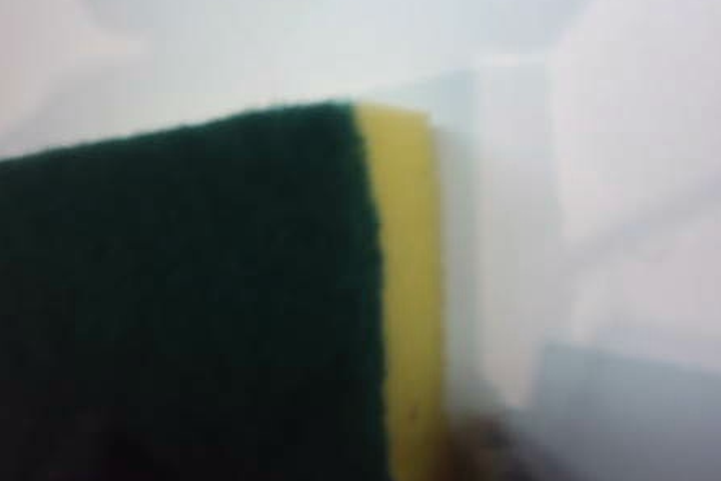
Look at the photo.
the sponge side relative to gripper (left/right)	left
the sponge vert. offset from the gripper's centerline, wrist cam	up: 1.9 cm
